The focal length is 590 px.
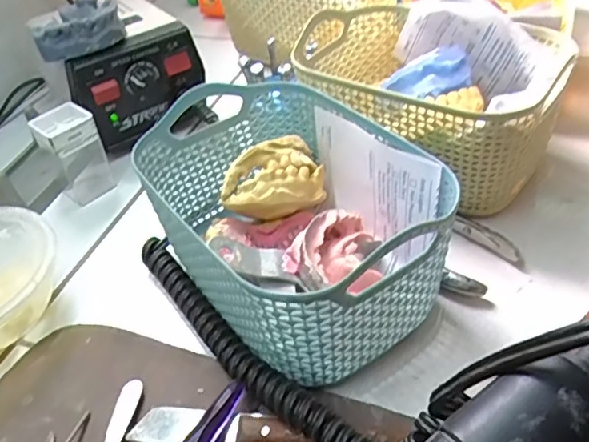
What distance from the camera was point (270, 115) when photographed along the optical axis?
37.4 cm

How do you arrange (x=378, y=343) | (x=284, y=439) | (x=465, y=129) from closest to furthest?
(x=284, y=439), (x=378, y=343), (x=465, y=129)

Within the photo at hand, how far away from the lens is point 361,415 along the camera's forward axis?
278 millimetres

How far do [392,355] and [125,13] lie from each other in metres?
0.34

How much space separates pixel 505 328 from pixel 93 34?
334 mm

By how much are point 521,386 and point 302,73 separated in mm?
269

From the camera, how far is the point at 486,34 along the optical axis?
0.39 meters

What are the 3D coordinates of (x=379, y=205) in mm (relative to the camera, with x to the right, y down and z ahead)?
(48, -9, 332)

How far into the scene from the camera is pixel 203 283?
0.32 meters

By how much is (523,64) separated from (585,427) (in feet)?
0.97

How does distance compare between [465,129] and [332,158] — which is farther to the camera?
[332,158]

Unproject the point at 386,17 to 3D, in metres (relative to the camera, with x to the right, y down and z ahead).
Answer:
(0.069, -0.153, 0.439)

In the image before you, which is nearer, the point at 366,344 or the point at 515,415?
the point at 515,415

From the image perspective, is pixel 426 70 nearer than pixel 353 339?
No

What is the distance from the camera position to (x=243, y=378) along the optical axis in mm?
284

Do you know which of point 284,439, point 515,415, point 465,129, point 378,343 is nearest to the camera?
point 515,415

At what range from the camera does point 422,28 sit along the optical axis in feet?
1.36

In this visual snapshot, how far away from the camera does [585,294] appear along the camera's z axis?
32.4cm

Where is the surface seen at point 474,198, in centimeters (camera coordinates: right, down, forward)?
(11.1, -1.4, 35.9)

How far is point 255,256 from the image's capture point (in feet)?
1.00

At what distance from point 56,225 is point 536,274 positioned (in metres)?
0.32

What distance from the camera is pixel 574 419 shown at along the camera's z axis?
0.14 metres

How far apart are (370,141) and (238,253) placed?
0.09 meters
